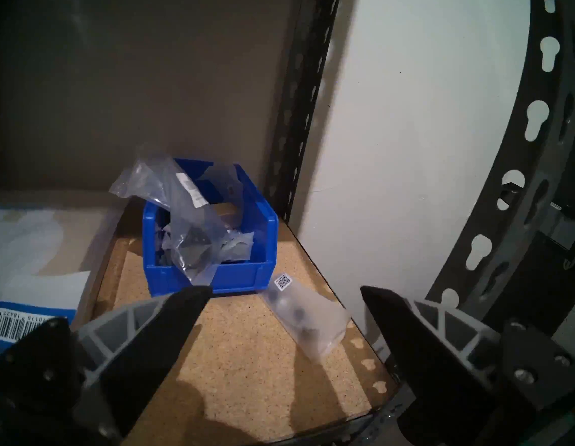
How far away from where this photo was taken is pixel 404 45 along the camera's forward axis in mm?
364

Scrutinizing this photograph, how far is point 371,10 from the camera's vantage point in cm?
32.2

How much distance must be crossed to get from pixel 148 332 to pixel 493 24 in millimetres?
741

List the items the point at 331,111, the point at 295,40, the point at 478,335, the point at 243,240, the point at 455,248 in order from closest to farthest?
the point at 478,335, the point at 455,248, the point at 243,240, the point at 295,40, the point at 331,111

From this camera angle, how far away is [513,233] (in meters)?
0.09

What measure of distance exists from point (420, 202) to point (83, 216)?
0.60 meters

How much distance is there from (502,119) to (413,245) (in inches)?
15.30

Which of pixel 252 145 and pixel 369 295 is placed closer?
pixel 369 295

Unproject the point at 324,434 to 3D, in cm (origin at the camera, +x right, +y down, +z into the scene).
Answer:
(2.3, 13.0, 13.3)

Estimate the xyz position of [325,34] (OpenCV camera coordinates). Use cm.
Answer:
(4.9, -24.2, 28.9)

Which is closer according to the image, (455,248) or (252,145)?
(455,248)

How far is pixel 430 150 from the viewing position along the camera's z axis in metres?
0.48

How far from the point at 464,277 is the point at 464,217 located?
62.9 centimetres

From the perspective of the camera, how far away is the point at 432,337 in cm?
6.8

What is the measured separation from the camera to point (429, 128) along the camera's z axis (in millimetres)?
459

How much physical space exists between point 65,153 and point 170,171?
0.25 metres

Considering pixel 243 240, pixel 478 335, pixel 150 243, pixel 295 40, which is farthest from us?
pixel 295 40

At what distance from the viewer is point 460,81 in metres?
0.43

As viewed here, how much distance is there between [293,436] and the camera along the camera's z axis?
0.12 meters

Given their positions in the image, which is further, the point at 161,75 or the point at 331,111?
the point at 331,111

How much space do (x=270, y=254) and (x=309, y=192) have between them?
0.24 meters

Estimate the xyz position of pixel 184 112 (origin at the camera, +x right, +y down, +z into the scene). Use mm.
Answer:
(-138, -149, 316)

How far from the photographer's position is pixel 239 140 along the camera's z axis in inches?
14.03
